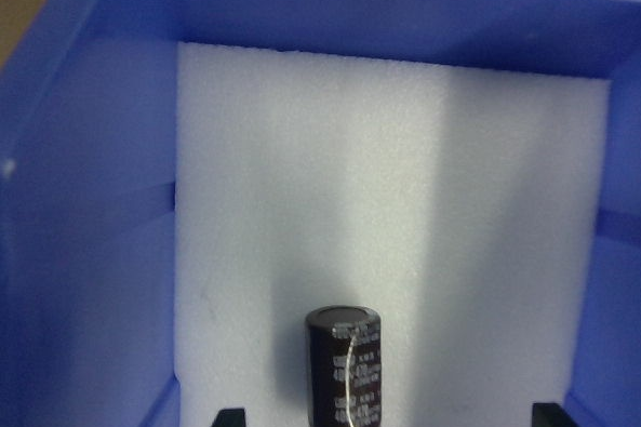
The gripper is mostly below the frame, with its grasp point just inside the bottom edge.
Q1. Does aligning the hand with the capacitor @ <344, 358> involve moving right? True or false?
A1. False.

